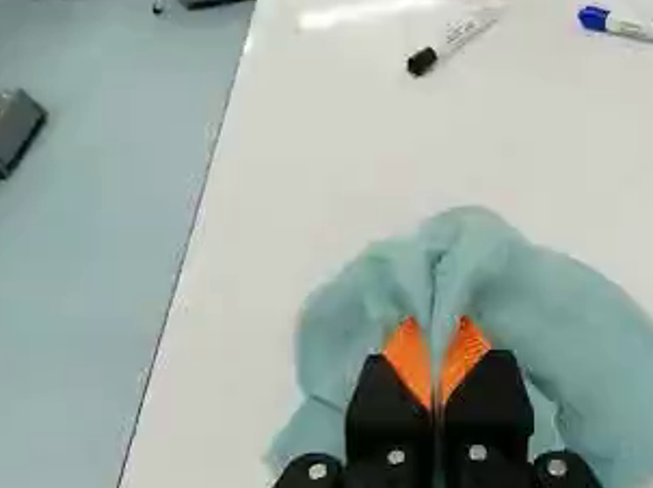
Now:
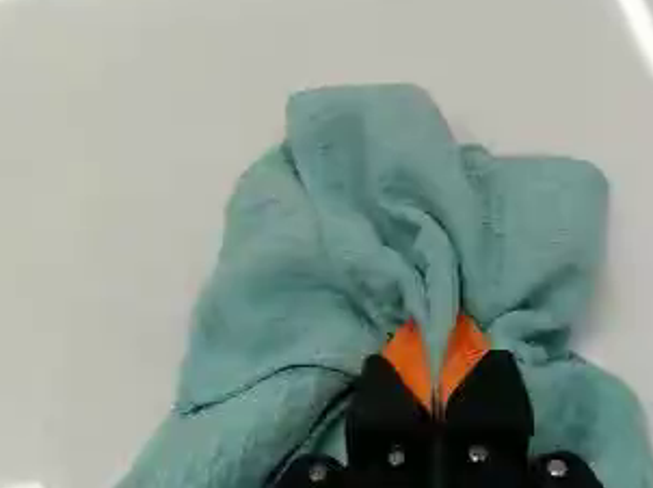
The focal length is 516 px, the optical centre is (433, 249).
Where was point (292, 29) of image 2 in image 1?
[552, 175]
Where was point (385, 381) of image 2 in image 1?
moved
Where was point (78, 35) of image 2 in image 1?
[361, 155]
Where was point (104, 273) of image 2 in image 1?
hidden
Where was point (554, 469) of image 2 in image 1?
on the gripper
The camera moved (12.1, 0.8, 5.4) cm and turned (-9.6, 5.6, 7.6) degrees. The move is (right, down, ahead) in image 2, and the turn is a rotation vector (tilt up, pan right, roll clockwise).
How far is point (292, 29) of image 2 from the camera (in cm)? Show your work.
Same point in image 1: (552, 175)
Lens distortion: small
With the camera's turn undone = (552, 175) rotated by (9.6, -5.6, -7.6) degrees = (487, 74)
Shift in x = 487 − 292 = 195 px
Pixels from centre = 487 − 433 = 54 px
Depth = (focal length × move right − pixels from centre × move ahead) / shift = (516 × 12.1 − 54 × 5.4) / 195 = (6243.6 − 291.6) / 195 = 5952 / 195 = 30.5 cm
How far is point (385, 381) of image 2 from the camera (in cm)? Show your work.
Same point in image 1: it moved, so can't triangulate
Depth ≈ 14.5 cm
